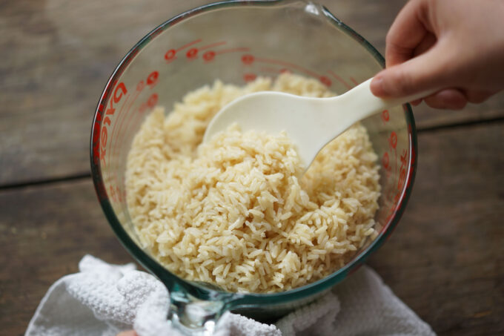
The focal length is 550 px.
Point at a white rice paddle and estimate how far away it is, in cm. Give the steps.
Pixel: (303, 116)
Edges: (210, 123), (432, 92)
Apparent span = √((432 - 210)² + (123 - 92)²) = 224 px
Actual span ≈ 14.5 cm
Depth = focal length × actual span / apparent span = 550 × 14.5 / 224 = 35.6 cm
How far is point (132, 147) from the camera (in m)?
0.383
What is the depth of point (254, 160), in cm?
34.1
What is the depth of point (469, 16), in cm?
27.2
